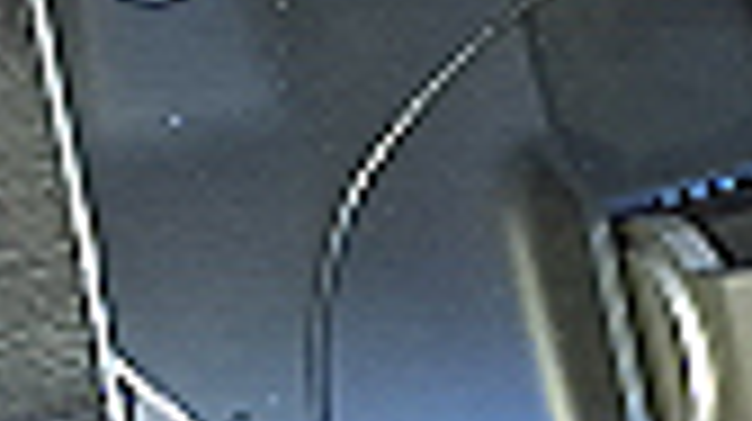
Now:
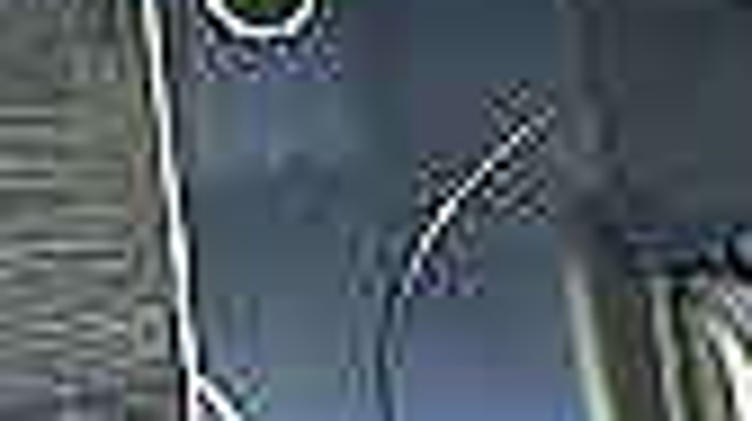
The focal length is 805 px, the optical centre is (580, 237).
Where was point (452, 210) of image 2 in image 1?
[379, 159]
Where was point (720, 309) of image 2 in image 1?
[665, 251]
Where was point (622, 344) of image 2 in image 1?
[572, 292]
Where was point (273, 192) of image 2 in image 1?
[179, 161]
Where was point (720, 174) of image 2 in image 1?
[666, 107]
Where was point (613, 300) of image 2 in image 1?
[559, 246]
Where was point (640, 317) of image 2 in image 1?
[584, 267]
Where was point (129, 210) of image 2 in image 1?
[56, 214]
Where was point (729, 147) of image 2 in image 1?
[673, 78]
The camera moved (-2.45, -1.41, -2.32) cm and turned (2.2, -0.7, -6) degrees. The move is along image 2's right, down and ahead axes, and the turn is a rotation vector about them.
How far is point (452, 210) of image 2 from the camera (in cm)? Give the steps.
Match in image 1: (379, 159)
Lens distortion: small
Corrected for the turn = (379, 159) rotated by (-2.2, 0.7, 6) degrees = (398, 170)
Disparity in x = 398 - 452 = -54 px
Pixels from centre = 398 - 580 = -182 px
Depth = (focal length · move right - pixels from centre · move ahead) / disparity = (805 · (-2.45) - (-182) · (-2.32)) / (-54) = (-1972.25 - 422.24) / (-54) = -2394.49 / (-54) = 44.3 cm
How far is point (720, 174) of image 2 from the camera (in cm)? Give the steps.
Match in image 1: (666, 107)
Lens distortion: small
Corrected for the turn = (666, 107) rotated by (-2.2, 0.7, 6) degrees = (687, 148)
Disparity in x = 687 - 720 = -33 px
Pixels from centre = 687 - 580 = 107 px
Depth = (focal length · move right - pixels from centre · move ahead) / disparity = (805 · (-2.45) - 107 · (-2.32)) / (-33) = (-1972.25 - (-248.24)) / (-33) = -1724.01 / (-33) = 52.2 cm
